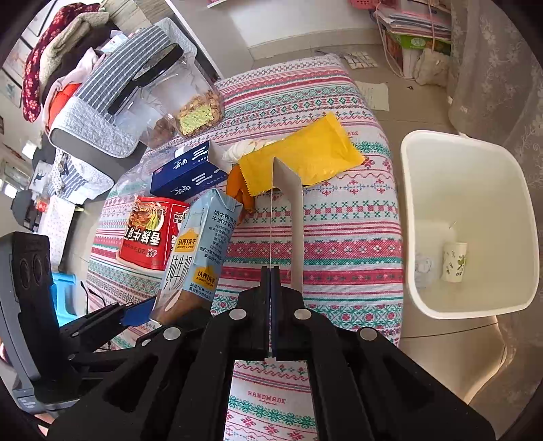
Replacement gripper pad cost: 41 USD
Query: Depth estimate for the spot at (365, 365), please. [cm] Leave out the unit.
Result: 5.1
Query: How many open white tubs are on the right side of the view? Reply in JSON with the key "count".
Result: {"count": 1}
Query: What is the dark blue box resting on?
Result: The dark blue box is on the patterned woven cloth.
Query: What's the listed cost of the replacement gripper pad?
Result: 41 USD
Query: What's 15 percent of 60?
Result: 15 percent of 60 is 9.
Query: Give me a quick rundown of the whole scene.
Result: A black gripper reaches in from the bottom over a red, white and green patterned woven cloth. Several packaged items, including red, blue and yellow-orange ones, are spread on the cloth. There's an open container on the right and more household clutter around the edges.
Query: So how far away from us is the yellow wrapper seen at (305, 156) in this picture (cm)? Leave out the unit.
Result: 21.0
